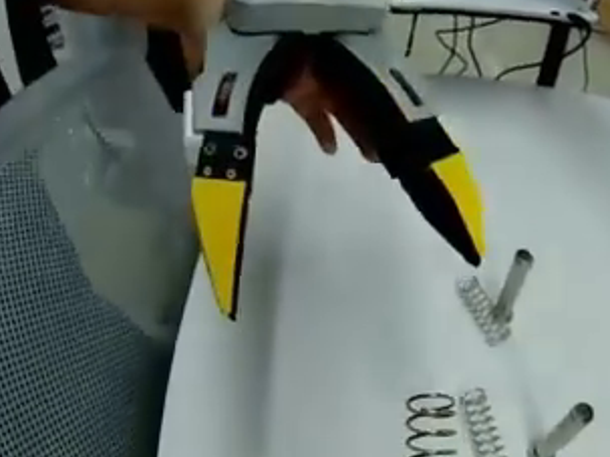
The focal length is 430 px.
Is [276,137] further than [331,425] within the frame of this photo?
Yes

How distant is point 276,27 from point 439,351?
0.207 meters

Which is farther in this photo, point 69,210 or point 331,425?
point 69,210

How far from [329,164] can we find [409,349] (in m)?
0.216

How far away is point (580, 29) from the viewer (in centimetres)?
40.0

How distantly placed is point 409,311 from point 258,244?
129 mm

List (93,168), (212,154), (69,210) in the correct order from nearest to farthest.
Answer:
1. (212,154)
2. (69,210)
3. (93,168)

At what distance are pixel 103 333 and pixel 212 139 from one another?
0.159 meters

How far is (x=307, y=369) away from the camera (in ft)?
0.815

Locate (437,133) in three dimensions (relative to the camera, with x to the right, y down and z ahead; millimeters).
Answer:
(58, -44, 185)

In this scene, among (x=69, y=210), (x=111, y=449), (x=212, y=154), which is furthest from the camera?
(x=69, y=210)

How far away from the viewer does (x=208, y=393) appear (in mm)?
242

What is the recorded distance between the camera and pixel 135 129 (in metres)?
0.321

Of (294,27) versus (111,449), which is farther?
(111,449)

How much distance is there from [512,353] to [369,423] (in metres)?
0.105

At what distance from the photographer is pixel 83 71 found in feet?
0.918

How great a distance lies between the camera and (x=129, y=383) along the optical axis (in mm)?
255

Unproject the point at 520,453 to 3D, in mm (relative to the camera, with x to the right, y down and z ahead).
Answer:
(115, 124, 190)

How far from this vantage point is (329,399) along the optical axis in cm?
23.2

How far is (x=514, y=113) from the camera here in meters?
0.498

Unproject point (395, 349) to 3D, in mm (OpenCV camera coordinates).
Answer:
(55, 75, 253)

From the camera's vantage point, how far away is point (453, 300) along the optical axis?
277mm
